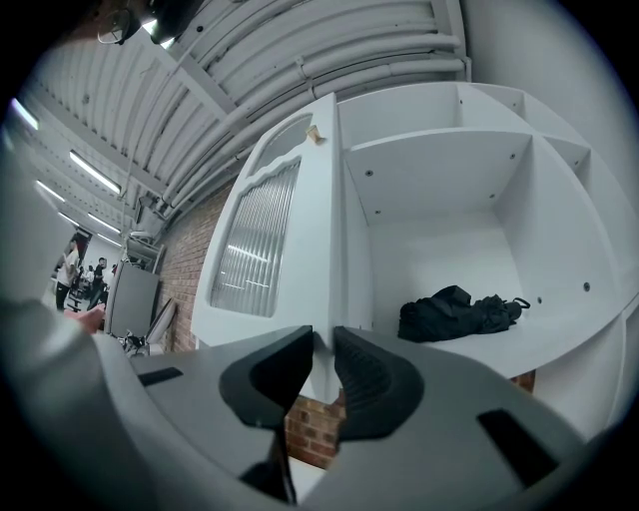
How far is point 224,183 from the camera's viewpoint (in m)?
1.435

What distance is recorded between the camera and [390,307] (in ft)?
1.045

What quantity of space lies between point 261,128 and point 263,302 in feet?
4.223

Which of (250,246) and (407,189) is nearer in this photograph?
(250,246)

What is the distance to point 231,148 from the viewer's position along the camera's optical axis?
102.3 cm

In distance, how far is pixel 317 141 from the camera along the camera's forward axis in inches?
8.14

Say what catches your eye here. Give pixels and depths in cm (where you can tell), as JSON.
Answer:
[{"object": "open cabinet", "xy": [448, 190], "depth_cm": 26.5}, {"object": "black folded bag", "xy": [459, 312]}, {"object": "white cabinet door", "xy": [271, 249], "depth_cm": 19.9}]

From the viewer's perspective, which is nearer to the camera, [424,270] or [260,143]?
[424,270]

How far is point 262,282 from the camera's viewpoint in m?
0.184

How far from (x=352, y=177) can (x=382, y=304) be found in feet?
0.943

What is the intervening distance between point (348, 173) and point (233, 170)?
1.625m

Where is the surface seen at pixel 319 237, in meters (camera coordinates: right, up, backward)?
(-0.003, 0.015, -0.141)

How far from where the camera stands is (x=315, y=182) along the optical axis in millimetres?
169

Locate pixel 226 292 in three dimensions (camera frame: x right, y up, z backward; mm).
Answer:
(-151, -63, -209)

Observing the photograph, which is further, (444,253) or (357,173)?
(444,253)

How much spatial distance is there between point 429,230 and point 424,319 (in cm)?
23.2

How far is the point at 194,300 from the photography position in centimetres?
83.3

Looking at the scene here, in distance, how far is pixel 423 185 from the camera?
268 millimetres
